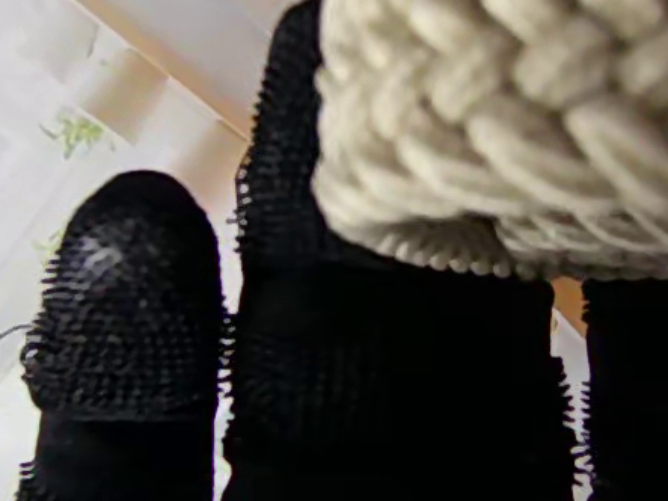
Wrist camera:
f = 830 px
The distance from the camera to point (160,127) comes out to 0.431 metres.
The image puts point (180,154) at a depth of 0.439 metres.
A straight line from point (38,11) to point (160,127) would be 0.077 metres long.
The segment joining point (113,151) and point (0,396) has a length of 0.126 metres.
Looking through the camera, point (6,491) is about 0.433 metres away.
The distance from the camera to point (0,396) is 0.422 metres.
Point (113,151) is at a depth of 0.420 metres.
